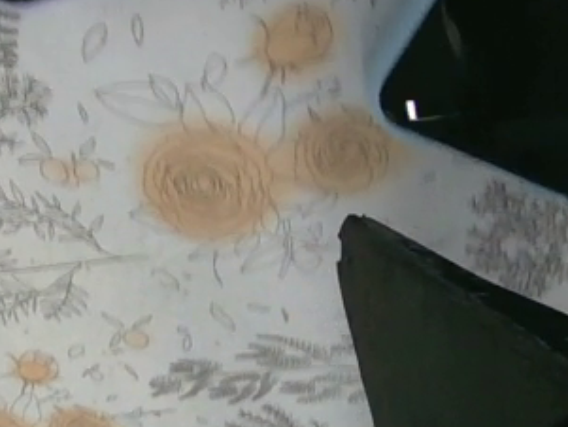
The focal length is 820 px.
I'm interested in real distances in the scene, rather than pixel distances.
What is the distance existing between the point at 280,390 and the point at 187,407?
38 mm

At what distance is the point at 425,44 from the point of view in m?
0.21

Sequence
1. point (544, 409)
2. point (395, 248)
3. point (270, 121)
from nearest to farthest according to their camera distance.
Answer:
point (544, 409) → point (395, 248) → point (270, 121)

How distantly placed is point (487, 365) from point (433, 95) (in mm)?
128

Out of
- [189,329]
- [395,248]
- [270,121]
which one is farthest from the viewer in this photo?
[189,329]

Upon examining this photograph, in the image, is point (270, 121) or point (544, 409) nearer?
point (544, 409)

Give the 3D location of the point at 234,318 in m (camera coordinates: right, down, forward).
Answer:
(-0.018, 0.036, 0.289)

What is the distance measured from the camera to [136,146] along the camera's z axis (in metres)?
0.24

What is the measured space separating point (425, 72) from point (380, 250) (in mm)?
91

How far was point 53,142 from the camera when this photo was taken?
24.4cm

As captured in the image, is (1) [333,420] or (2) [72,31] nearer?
(2) [72,31]

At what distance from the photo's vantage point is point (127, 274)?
27.8cm

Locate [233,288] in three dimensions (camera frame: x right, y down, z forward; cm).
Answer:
(-1.8, 2.5, 28.0)

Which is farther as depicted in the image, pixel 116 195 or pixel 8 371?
pixel 8 371

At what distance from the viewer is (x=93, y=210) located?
10.25 inches

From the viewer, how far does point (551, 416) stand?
8.6 cm

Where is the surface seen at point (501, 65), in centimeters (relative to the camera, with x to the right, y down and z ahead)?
(5.1, -3.7, 21.1)

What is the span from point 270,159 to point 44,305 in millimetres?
106

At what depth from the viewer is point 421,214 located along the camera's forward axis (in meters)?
0.26

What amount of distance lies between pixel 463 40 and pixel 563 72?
0.03 m

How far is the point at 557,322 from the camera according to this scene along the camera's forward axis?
104mm

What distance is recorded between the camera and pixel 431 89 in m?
0.22

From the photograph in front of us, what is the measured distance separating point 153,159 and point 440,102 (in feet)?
0.28
